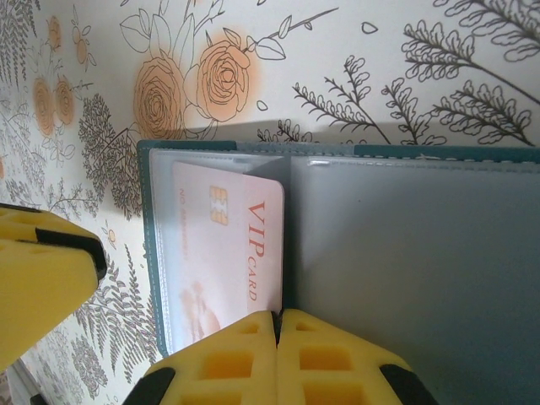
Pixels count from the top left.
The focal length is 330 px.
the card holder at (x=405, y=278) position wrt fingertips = 2.9 cm right, 2.5 cm up and 1.0 cm back
